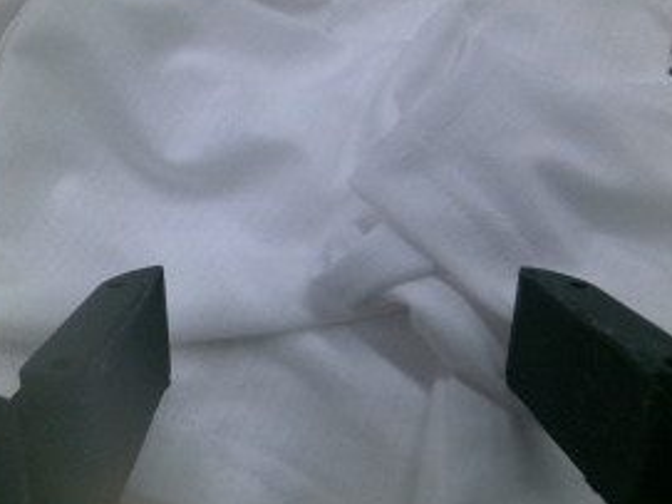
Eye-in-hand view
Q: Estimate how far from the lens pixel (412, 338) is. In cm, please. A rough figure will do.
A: 11
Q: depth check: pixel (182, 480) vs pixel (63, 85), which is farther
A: pixel (63, 85)
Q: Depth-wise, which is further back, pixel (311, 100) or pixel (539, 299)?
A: pixel (311, 100)
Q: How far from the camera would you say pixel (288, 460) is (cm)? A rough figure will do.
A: 9
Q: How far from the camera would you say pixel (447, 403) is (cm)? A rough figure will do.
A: 10
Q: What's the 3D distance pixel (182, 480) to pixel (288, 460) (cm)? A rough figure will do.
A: 2
